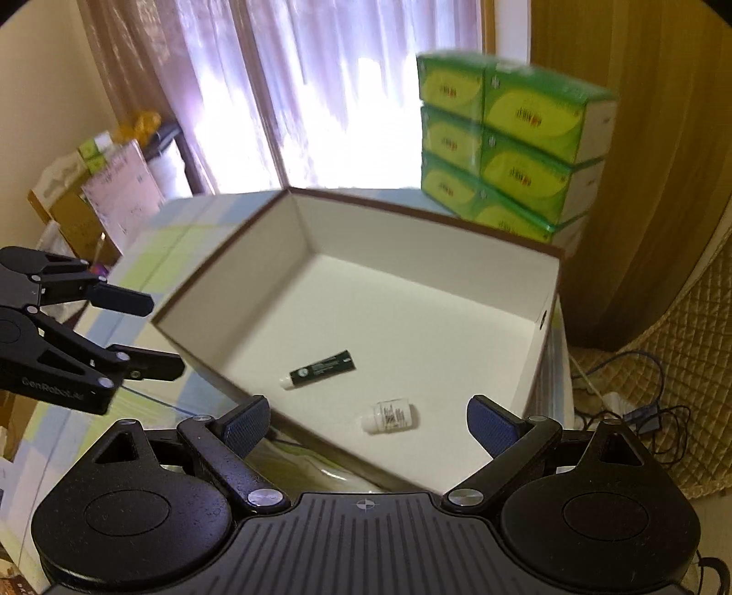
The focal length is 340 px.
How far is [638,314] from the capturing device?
67.0cm

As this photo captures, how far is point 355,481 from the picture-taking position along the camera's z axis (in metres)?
0.29

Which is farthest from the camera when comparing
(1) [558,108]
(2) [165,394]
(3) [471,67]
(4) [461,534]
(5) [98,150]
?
(5) [98,150]

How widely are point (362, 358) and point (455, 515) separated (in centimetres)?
33.0

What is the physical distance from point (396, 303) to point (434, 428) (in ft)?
0.54

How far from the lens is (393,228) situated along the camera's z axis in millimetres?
382

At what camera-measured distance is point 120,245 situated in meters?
1.06

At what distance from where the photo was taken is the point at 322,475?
0.30m

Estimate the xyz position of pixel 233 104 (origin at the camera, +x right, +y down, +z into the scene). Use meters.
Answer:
(-0.576, -0.939, 1.216)

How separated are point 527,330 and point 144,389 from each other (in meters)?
0.50

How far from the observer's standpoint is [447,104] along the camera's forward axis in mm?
390

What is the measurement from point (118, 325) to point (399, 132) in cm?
126.9

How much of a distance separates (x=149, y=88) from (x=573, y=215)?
73.48 inches

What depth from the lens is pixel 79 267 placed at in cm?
18.9

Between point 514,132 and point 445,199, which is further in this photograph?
point 445,199

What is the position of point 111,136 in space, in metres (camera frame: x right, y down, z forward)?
(-1.105, -0.793, 1.030)

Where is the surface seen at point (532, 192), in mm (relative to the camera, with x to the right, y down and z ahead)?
(199, -147, 351)

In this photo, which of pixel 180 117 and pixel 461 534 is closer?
pixel 461 534

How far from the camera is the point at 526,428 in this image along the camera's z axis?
9.1cm

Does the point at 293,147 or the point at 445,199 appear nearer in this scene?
the point at 445,199

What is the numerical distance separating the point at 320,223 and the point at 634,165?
550 millimetres

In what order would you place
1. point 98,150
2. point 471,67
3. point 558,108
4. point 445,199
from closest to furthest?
point 558,108 < point 471,67 < point 445,199 < point 98,150

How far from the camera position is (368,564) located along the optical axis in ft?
0.14
